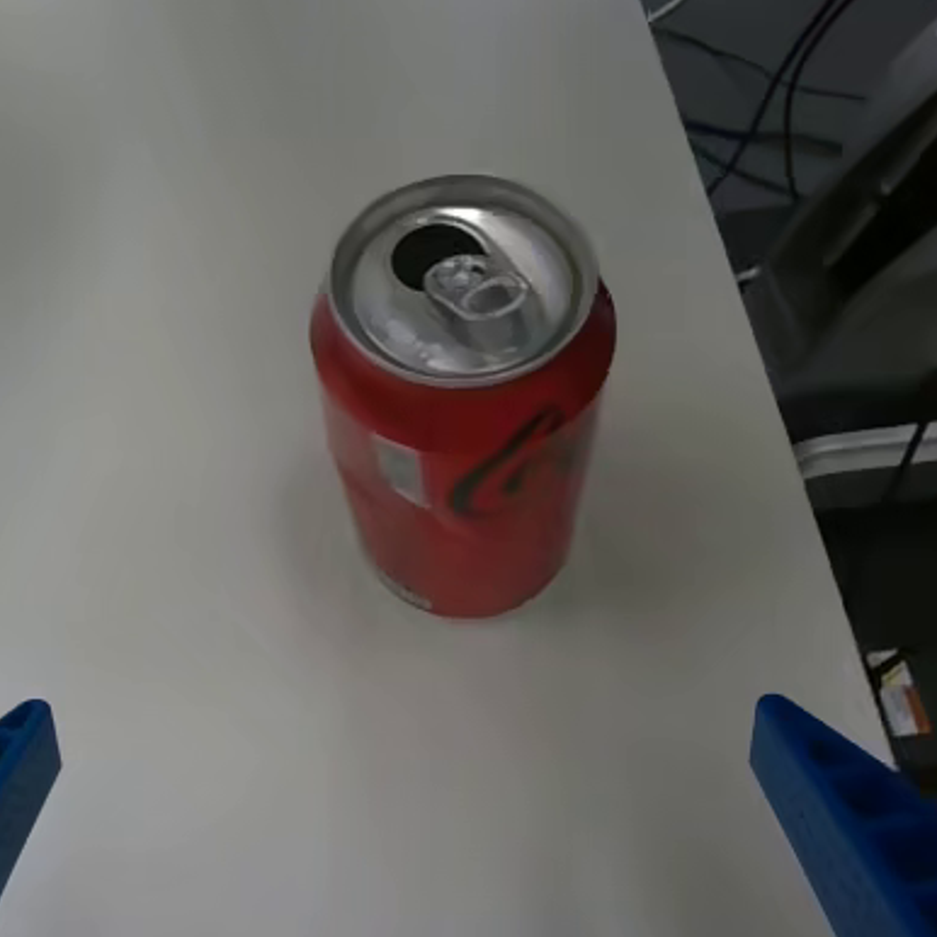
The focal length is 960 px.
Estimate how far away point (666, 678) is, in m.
0.277
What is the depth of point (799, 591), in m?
0.288
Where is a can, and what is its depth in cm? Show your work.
Position in the image: (462, 370)
Edge pixels: (316, 361), (593, 425)
Size in pixels = √((593 − 316)² + (425 − 361)²) = 284 px
Physical size ≈ 6.0 cm
Distance from the camera = focal length × physical size ÷ size in pixels = 960 × 6.0 ÷ 284 = 20.3 cm
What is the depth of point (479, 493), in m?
0.206
